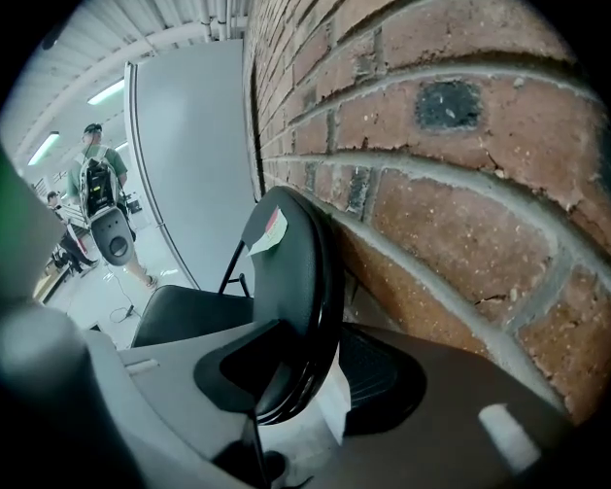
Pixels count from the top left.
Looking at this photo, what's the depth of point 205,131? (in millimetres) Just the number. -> 471
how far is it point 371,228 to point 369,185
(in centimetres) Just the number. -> 3.5
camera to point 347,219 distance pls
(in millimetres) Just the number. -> 143
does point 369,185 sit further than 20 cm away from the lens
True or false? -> False
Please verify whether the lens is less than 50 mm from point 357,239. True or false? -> False
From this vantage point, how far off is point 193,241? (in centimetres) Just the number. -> 68.1
